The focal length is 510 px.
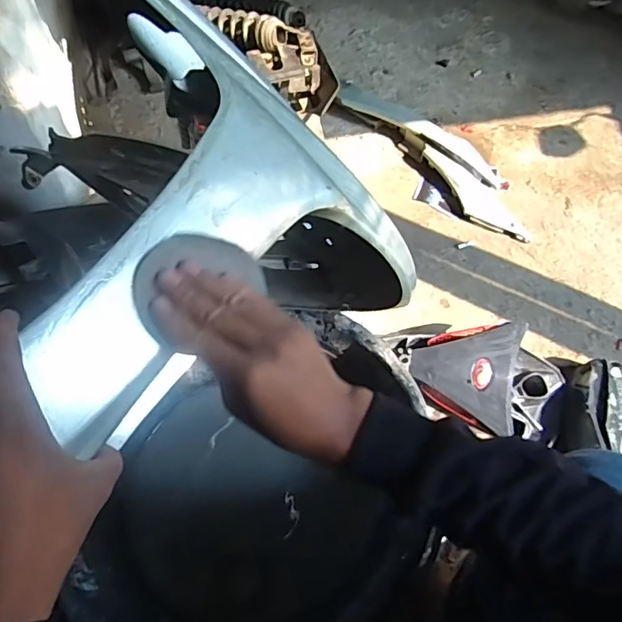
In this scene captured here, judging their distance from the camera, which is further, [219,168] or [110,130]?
[110,130]

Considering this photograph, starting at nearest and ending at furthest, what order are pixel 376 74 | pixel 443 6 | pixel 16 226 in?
pixel 16 226 → pixel 376 74 → pixel 443 6

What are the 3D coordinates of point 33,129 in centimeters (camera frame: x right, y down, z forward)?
(-45.8, -30.0, 83.4)

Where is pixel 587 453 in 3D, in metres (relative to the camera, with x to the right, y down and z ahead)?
(0.225, 0.116, 0.411)

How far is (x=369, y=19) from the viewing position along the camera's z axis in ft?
5.22

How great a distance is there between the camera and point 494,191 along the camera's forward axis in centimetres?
121.2

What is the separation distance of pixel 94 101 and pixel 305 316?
88.2 cm

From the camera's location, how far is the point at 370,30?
1556mm

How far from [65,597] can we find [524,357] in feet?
2.57

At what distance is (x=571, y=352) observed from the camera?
1.00 m

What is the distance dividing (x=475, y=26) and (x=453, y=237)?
862 millimetres

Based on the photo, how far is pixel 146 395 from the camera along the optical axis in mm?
645

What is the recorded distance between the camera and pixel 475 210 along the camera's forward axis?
117.9 cm

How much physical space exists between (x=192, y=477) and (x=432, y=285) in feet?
2.02

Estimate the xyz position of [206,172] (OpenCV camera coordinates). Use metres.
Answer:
(-0.079, -0.104, 0.381)

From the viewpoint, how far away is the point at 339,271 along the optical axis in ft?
2.27

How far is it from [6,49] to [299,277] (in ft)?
1.80

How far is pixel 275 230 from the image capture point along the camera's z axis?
40.9cm

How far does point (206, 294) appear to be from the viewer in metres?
0.34

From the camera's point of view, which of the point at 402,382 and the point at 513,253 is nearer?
the point at 402,382

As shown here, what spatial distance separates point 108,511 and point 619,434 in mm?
793

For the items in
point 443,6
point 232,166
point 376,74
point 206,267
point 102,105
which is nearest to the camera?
point 206,267

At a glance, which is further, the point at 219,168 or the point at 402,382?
the point at 402,382
